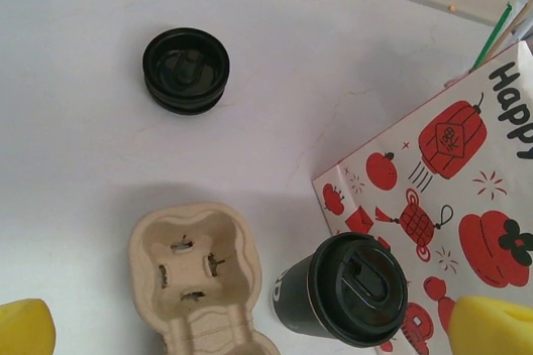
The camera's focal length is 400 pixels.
**Question:** Suppose each object is pasted where the other one was. Is the carrier now to the right or left of the coffee?
**Answer:** right

**Question:** Going left to right through the image, is the coffee the first of the coffee and the carrier you would count?
**Answer:** no

